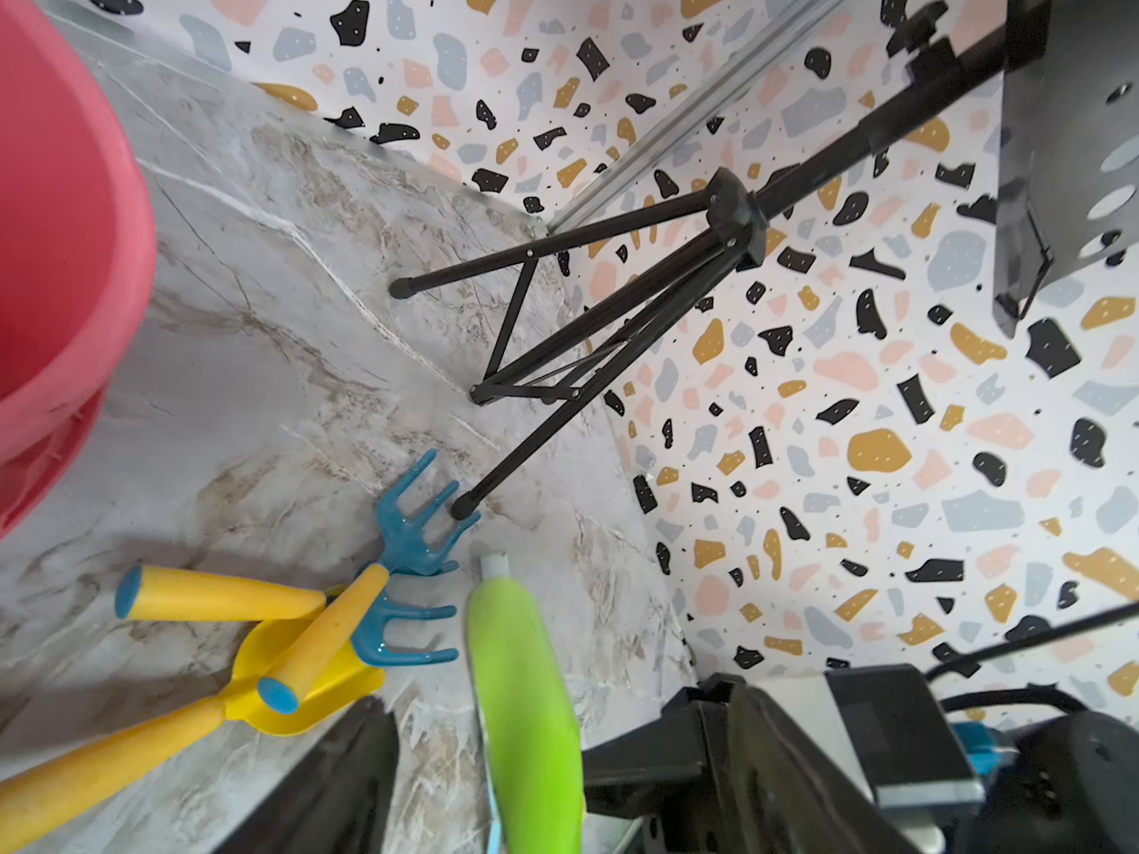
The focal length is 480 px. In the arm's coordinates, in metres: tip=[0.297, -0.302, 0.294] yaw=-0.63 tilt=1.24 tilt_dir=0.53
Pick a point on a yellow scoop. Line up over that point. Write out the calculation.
Yellow scoop: at (334, 689)
Spot straight below the gripper: (175, 753)
Error right in the picture: about 0.083 m
Error up in the picture: about 0.037 m
Picture right, in the arm's axes = (cos(yaw), sin(yaw)) = (cos(-0.63), sin(-0.63)) = (0.808, -0.589)
Picture up, in the arm's axes = (-sin(yaw), cos(yaw)) = (0.589, 0.808)
Move = error right * picture right + error up * picture up = 0.083 * (0.808, -0.589) + 0.037 * (0.589, 0.808) = (0.089, -0.019) m
Target = tip + move = (0.297, -0.302) + (0.089, -0.019) = (0.386, -0.321) m
Distance to move = sqrt(0.089^2 + (-0.019)^2) = 0.091 m
Lined up already (within 0.02 m)? 0.091 >= 0.02, so no
